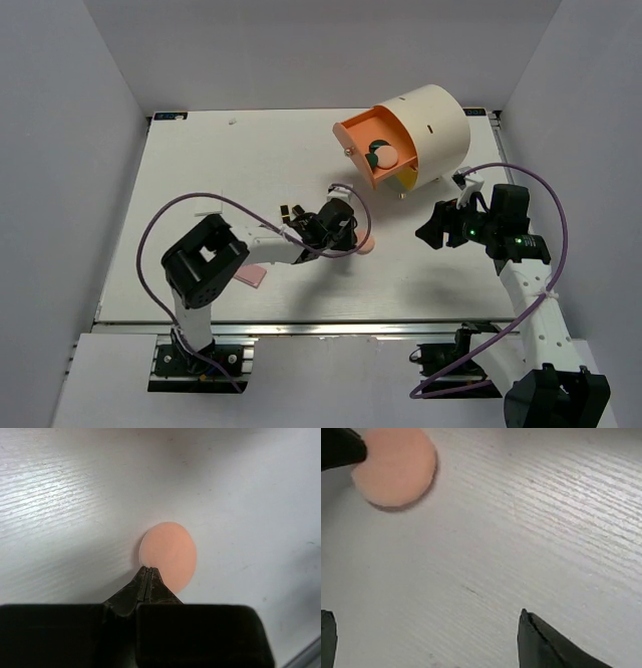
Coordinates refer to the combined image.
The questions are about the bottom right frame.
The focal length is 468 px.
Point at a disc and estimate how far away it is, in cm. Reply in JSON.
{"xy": [400, 465], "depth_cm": 31.8}
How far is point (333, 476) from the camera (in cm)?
35.0
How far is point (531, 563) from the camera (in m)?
0.296
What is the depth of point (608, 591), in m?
0.280
